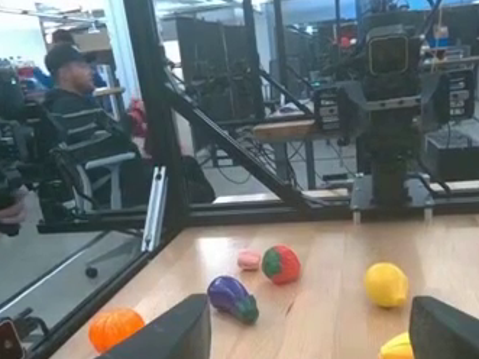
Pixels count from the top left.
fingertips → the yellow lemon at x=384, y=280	0.375 metres.
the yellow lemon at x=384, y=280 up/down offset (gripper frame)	0.144 metres down.
